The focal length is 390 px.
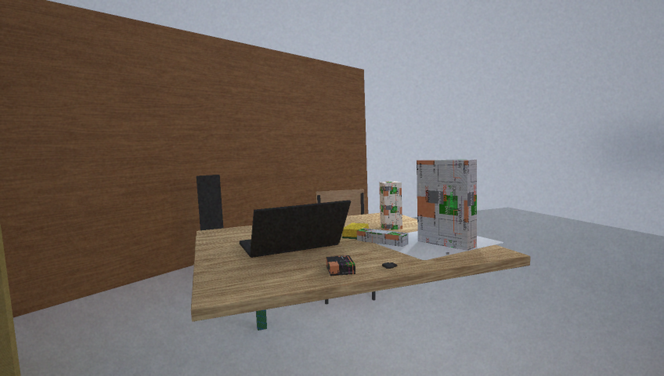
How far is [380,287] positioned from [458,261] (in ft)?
0.88

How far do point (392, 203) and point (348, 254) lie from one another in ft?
1.27

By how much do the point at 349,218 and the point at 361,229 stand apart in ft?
1.31

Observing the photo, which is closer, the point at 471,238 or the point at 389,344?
the point at 471,238

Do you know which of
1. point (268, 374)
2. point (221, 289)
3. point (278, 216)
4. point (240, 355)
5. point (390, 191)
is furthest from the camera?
point (240, 355)

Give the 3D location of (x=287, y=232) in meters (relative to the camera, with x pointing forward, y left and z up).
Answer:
(1.218, 0.137, -0.137)

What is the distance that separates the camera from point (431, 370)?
2149mm

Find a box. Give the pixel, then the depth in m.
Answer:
(340, 265), 1.028 m

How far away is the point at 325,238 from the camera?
130.1 cm

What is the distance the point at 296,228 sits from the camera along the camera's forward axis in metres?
1.22

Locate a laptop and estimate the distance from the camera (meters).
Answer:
(296, 228), 1.220 meters

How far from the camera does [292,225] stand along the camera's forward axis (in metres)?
1.21

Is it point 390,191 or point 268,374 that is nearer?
point 390,191

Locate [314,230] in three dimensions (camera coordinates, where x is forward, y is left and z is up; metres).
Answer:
(1.257, 0.056, -0.136)

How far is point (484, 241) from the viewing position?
131.1 cm

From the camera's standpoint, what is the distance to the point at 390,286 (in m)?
1.00

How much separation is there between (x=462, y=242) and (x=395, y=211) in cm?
36.0

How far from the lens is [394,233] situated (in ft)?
4.34

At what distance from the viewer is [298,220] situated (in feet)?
3.94
